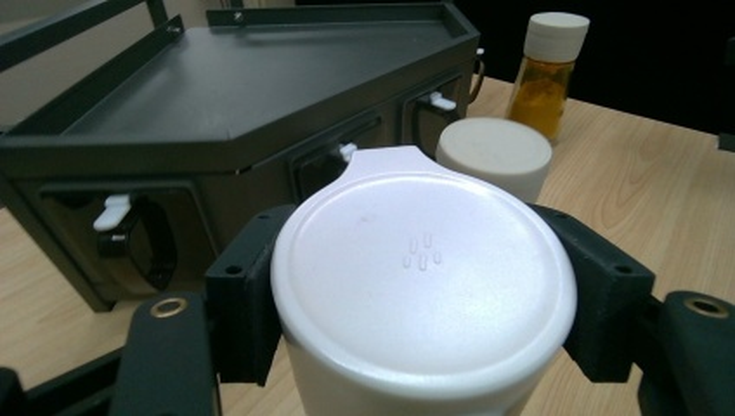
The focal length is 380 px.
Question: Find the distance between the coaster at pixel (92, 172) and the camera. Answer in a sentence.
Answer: I don't see a coaster.

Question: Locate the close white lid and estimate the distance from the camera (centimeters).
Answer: (423, 278), 7.0 centimeters

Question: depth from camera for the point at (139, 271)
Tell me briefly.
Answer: Close to 23.9 centimeters.

